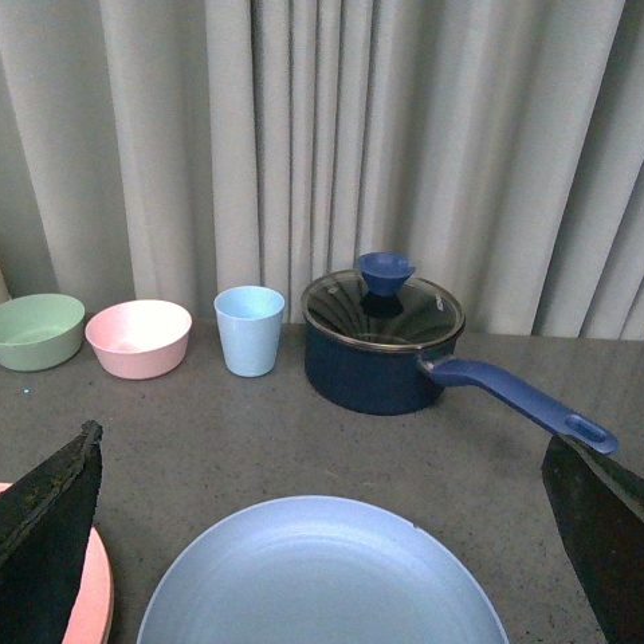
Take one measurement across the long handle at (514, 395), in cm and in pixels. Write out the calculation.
Physical span ≈ 15.9 cm
Edges: (436, 361), (617, 440)
Apparent span = √((617 − 436)² + (440 − 361)²) = 197 px
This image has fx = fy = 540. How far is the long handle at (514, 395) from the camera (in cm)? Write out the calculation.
Distance from the camera = focal length × physical span / apparent span = 540 × 15.9 / 197 = 43.6 cm
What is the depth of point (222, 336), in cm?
57.9
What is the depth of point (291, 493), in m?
0.451
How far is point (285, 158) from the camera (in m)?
0.581
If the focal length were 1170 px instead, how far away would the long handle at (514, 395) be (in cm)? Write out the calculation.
Distance from the camera = focal length × physical span / apparent span = 1170 × 15.9 / 197 = 94.4 cm
